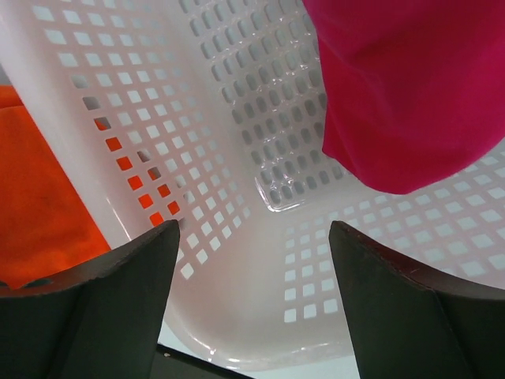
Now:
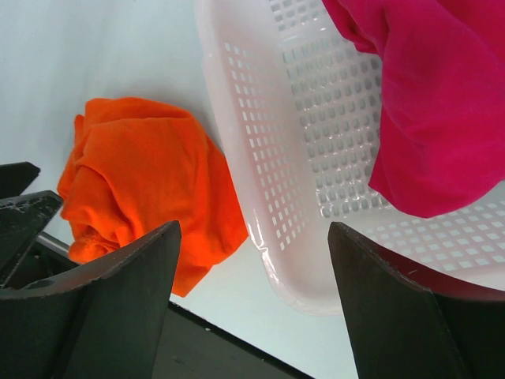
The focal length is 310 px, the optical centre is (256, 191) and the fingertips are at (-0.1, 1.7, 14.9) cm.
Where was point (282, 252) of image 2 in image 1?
[187, 281]
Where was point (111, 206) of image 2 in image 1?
out of view
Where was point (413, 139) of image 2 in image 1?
[359, 68]
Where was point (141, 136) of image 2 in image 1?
out of view
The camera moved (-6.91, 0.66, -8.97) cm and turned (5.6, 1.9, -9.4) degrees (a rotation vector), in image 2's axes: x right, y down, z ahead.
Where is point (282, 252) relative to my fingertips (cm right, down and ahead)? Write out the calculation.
Same point in image 1: (187, 281)
Lens distortion: small
With the camera's turn undone = (187, 281) rotated by (-5.6, -1.9, 9.4) degrees = (157, 302)
Parallax in x = 157 - 282 = -125 px
Pixels from centre = 157 - 256 = -99 px
Depth = (focal length · move right - pixels from centre · move ahead) / parallax = (310 · (-6.91) - (-99) · (-8.97)) / (-125) = (-2142.1 - 888.03) / (-125) = -3030.13 / (-125) = 24.2 cm
Right of the camera = (x - centre x) · depth / focal length = (282 - 256) · 24.2 / 310 = 2.0 cm
Down from the camera = (y - centre y) · depth / focal length = (252 - 191) · 24.2 / 310 = 4.8 cm
From the fingertips = (right, down, depth) - fingertips = (2.0, 4.8, 24.2) - (-0.1, 1.7, 14.9) = (2.1, 3.1, 9.3) cm
Between the fingers? no
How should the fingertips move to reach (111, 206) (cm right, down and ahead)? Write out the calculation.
Same point in image 1: out of view, so can't triangulate
Estimated depth ≈ 22.3 cm
Right of the camera = (x - centre x) · depth / focal length = (111 - 256) · 22.3 / 310 = -10.4 cm
Down from the camera = (y - centre y) · depth / focal length = (206 - 191) · 22.3 / 310 = 1.1 cm
From the fingertips = (right, down, depth) - fingertips = (-10.4, 1.1, 22.3) - (-0.1, 1.7, 14.9) = (-10.3, -0.6, 7.4) cm
Between the fingers? no
